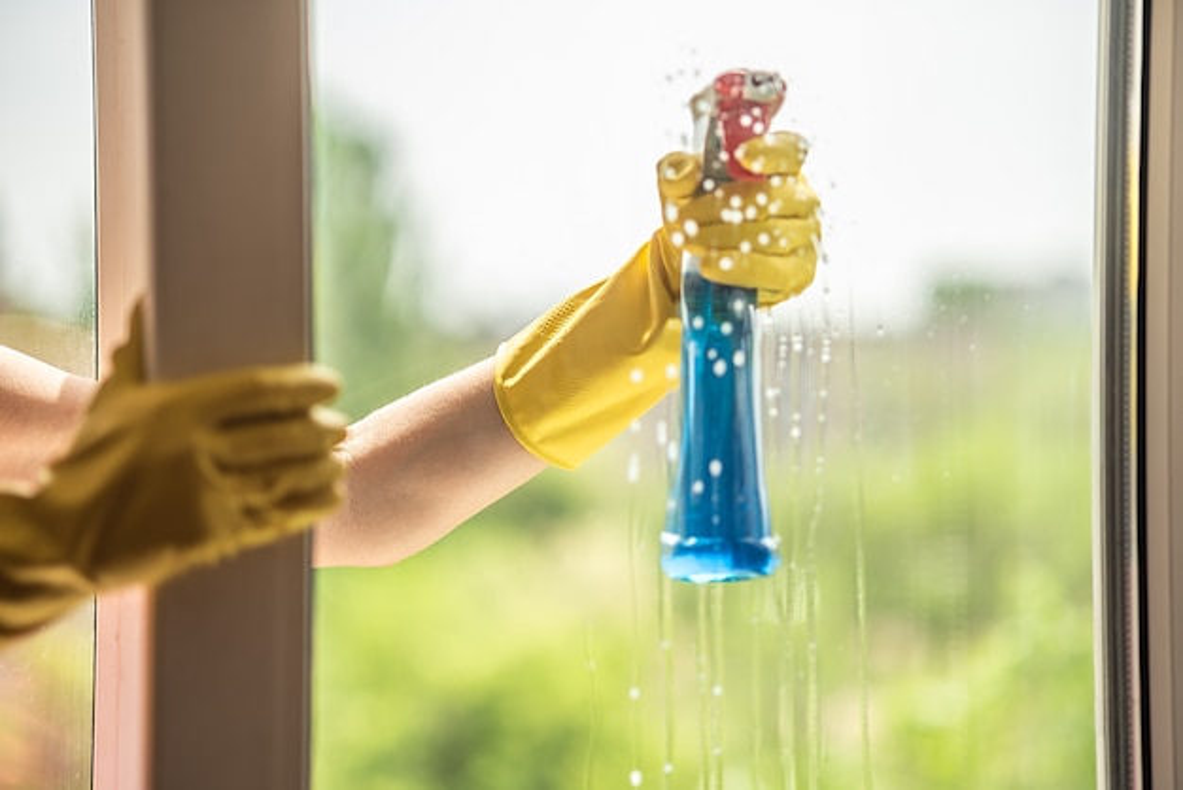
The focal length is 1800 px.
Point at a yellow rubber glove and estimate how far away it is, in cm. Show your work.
Position in the image: (641, 303)
Endpoints: (516, 435), (804, 159)
Span in pixels = sqrt((804 - 516)^2 + (435 - 159)^2) = 399 px
True span: about 21.0 cm
Depth = focal length * true span / span in pixels = 1800 * 21.0 / 399 = 94.7 cm
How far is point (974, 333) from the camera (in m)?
1.060
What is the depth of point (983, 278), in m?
1.062
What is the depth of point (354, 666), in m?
0.961
